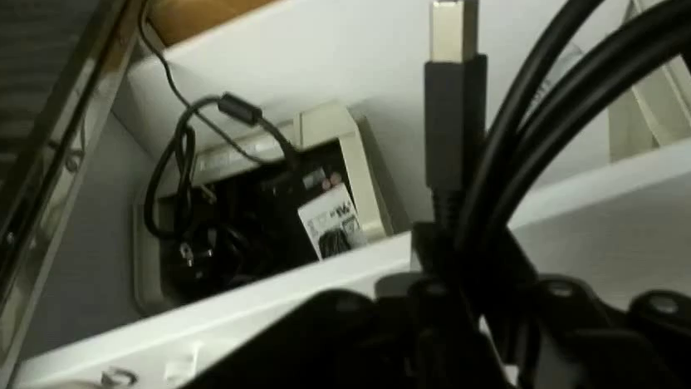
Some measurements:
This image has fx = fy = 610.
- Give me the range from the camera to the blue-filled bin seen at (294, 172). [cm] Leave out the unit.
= Blue-filled bin not found
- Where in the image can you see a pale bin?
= (325, 127)
